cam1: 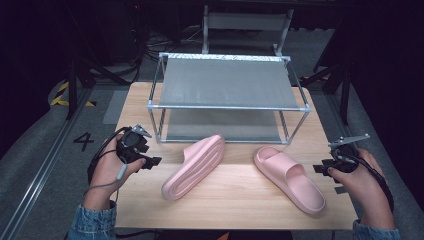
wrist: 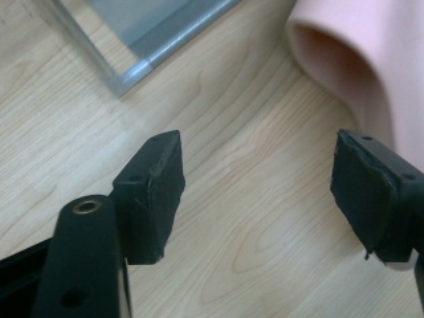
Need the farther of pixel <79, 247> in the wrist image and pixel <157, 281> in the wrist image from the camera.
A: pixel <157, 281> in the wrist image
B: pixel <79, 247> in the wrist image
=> A
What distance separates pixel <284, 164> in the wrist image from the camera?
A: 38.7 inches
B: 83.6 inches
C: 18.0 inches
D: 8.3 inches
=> D
